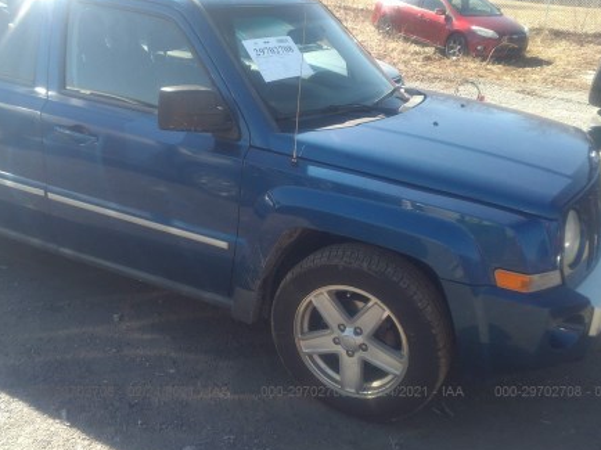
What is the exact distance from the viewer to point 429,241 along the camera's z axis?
2961 mm

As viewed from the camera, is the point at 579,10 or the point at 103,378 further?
the point at 579,10

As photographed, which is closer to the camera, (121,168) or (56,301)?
(121,168)

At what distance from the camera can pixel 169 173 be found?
11.5 feet

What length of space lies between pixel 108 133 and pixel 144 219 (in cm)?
48

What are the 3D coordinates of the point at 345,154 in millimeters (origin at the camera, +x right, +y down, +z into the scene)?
(197, -312, 3170)

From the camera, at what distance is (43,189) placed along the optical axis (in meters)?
3.93

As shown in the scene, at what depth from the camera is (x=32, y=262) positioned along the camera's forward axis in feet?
15.9

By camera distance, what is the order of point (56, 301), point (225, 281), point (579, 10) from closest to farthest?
1. point (225, 281)
2. point (56, 301)
3. point (579, 10)

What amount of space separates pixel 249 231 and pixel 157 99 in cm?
85

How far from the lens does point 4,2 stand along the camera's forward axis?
4056 mm

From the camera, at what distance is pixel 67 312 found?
13.8 ft

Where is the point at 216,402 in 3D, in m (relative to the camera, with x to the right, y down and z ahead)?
(-0.41, 0.87, 3.48)

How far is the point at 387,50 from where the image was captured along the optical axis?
15.4 m

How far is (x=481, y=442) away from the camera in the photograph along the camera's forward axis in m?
3.32

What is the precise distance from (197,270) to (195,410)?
69 cm

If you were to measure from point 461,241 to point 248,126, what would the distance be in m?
1.10

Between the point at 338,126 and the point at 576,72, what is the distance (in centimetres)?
1260

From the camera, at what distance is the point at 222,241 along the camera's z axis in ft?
11.3

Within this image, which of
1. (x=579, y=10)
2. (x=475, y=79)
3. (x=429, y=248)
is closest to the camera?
(x=429, y=248)

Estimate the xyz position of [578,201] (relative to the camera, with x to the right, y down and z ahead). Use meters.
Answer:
(1.21, -0.10, 3.22)

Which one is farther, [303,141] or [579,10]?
[579,10]

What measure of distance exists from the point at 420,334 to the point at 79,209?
6.43 ft
